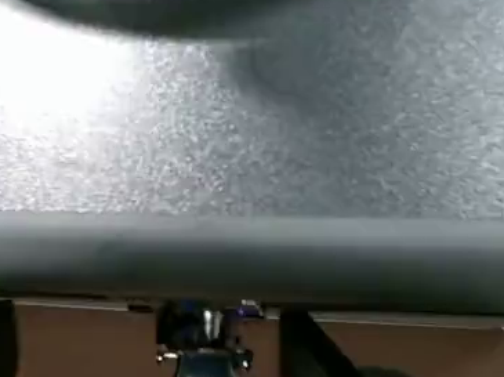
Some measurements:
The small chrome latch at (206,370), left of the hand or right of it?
right

